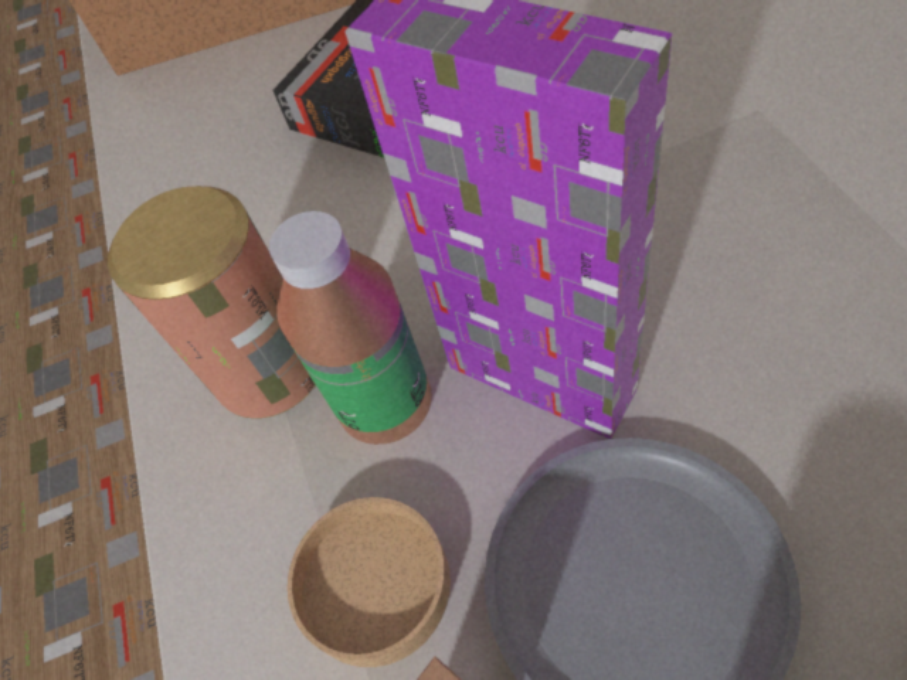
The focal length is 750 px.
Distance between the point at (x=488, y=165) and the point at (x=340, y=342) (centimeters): 10.6cm
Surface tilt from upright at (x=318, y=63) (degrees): 90 degrees
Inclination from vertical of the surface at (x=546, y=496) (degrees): 64 degrees
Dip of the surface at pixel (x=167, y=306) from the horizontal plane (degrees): 90 degrees
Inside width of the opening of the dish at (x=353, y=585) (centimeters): 6.9cm
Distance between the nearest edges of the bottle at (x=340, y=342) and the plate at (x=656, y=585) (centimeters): 6.7cm
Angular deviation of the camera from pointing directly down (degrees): 34 degrees
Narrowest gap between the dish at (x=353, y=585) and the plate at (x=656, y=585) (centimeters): 1.8cm
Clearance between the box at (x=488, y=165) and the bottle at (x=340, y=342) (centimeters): 1.4cm
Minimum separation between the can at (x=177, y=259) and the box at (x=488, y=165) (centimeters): 7.3cm
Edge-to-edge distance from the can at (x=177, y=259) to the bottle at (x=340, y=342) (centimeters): 1.3cm
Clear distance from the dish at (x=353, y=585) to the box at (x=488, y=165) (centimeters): 8.3cm
